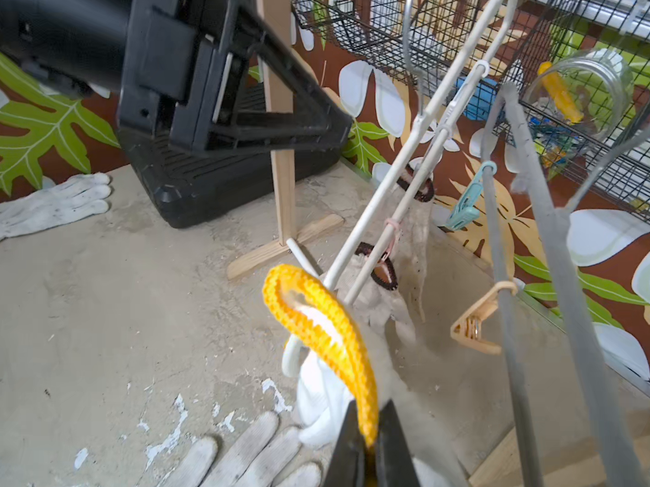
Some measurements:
* **the surface at (348,11) camera depth:** 0.53 metres
* **farther from viewpoint the surface at (18,214) vs the surface at (519,209):** the surface at (18,214)
* **distance camera to the surface at (83,209):** 0.60 metres
